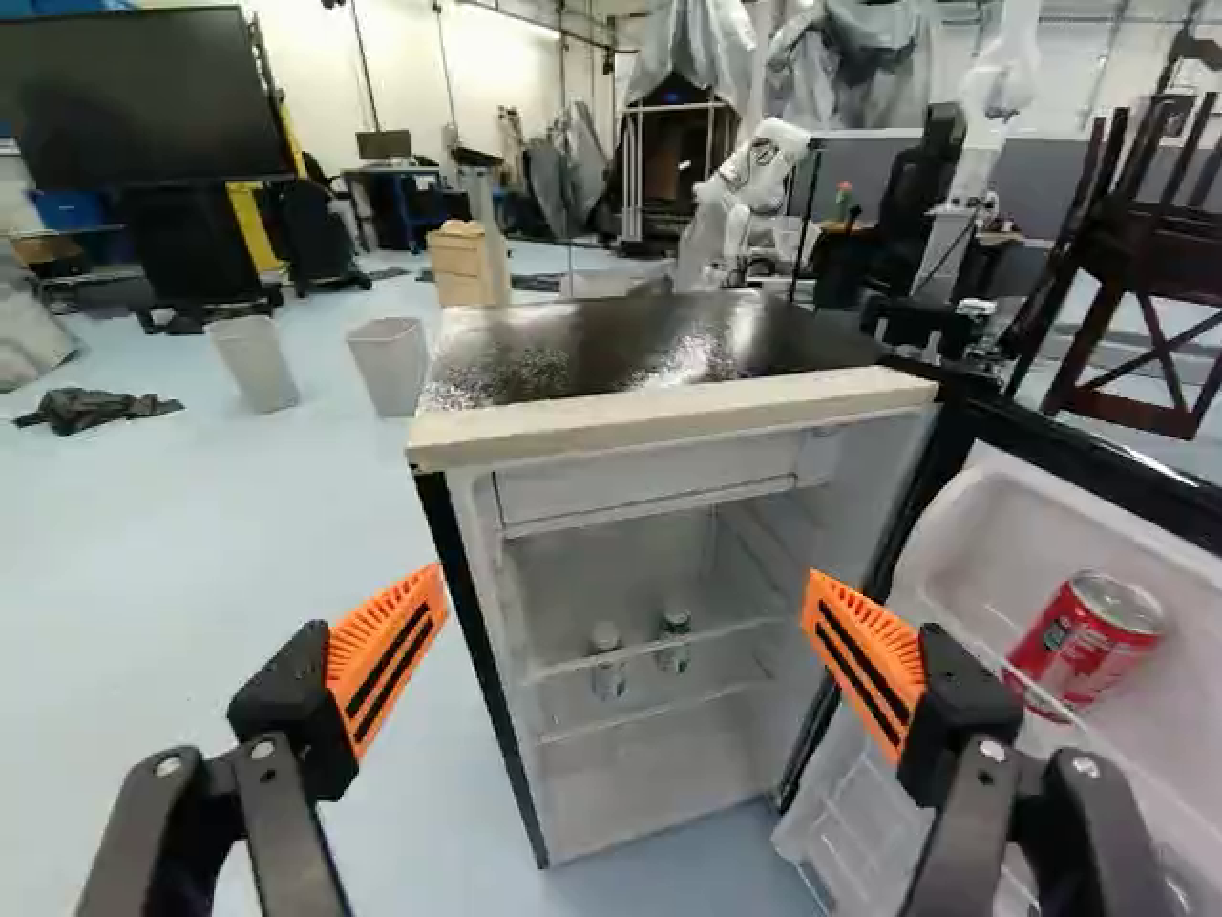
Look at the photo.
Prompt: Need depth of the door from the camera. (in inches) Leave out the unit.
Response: 14.9

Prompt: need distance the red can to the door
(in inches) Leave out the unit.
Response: 4.4

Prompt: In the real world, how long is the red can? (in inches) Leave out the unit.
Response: 3.6

